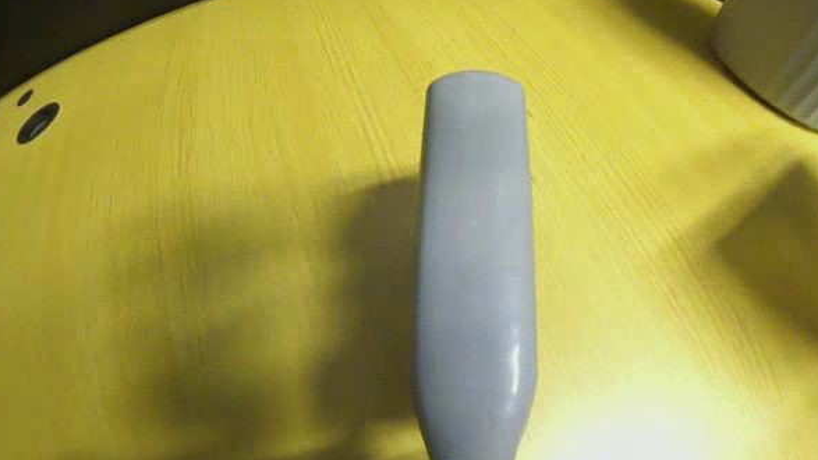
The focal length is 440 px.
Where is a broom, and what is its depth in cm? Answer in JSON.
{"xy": [477, 261], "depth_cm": 10.8}
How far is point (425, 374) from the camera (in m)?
0.103
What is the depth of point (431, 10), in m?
0.283
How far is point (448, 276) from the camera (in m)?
0.106
